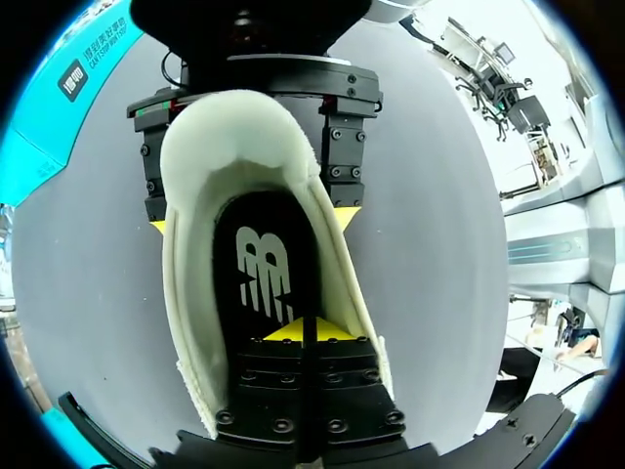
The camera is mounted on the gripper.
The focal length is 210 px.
What distance separates the black insole at (265,269) from the camera? Use centimetres. Just the number. 11.3
What's the distance to point (396,291) from the camera position? Use centimetres. Just the number. 17.4
Depth of point (345,325) from the viewer? Use centimetres. Just the number. 9.9
Tell me the distance between the black insole at (265,269) and point (396,291). Use centimetres. Just the number. 12.5
Point (296,106) — depth? Use centimetres. Just the number. 17.4
